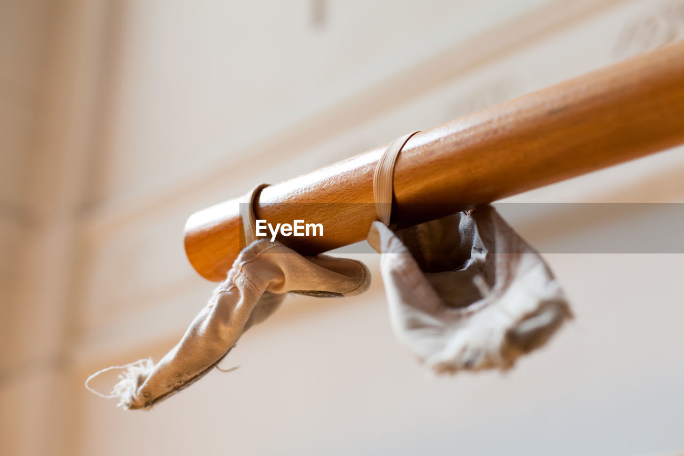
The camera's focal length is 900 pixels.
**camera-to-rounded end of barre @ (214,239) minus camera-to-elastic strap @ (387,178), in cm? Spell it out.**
Seven centimetres.

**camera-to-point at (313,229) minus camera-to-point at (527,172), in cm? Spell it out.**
Six centimetres.

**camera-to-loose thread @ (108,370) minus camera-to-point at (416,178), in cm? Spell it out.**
Eleven centimetres.

